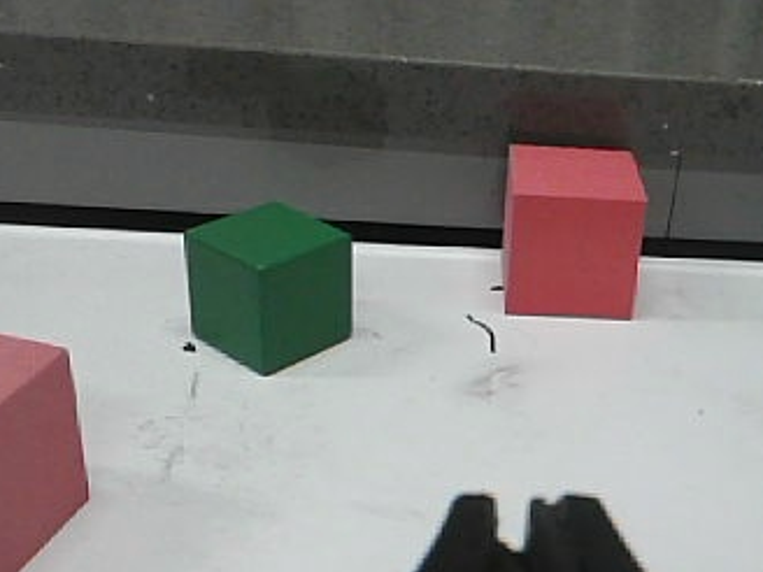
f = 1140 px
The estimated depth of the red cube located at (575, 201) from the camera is 49.3 centimeters.
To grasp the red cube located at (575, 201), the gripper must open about 6.0 centimeters.
